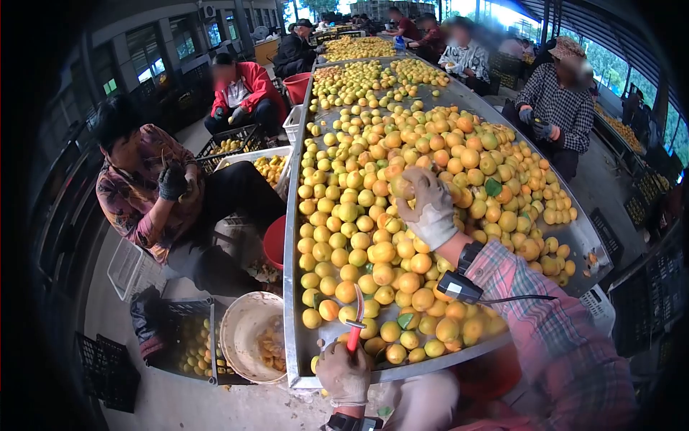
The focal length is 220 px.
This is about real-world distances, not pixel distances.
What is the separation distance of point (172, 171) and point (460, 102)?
149.2cm

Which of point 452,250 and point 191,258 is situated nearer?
point 452,250

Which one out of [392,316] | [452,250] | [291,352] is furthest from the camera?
[392,316]

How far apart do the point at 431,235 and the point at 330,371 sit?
28.9 centimetres

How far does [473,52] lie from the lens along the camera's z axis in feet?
4.122

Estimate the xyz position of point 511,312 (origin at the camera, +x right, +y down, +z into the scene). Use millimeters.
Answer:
(220, 140, 248)

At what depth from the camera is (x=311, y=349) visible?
1.355 ft

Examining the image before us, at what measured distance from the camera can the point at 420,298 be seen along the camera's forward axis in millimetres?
412

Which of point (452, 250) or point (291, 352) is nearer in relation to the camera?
point (452, 250)

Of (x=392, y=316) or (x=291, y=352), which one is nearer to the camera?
(x=291, y=352)

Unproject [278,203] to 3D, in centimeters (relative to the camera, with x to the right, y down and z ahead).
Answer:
(-38.8, -6.4, 97.0)

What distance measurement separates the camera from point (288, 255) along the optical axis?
51.5 cm

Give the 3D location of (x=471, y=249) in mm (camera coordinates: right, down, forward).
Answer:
(168, 49, 308)

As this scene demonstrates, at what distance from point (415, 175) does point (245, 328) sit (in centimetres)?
74.3

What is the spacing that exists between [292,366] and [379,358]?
0.609ft

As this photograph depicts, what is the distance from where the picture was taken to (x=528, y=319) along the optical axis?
0.218m

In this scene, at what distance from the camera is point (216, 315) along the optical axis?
0.607 metres

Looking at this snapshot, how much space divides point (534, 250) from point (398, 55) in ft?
7.235

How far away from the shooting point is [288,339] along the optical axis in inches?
15.23

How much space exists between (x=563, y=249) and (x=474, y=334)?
424 millimetres

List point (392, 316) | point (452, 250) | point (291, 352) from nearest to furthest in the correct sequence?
point (452, 250) → point (291, 352) → point (392, 316)

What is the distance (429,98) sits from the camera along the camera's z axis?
44.86 inches

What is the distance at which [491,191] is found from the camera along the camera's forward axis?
49.0 centimetres
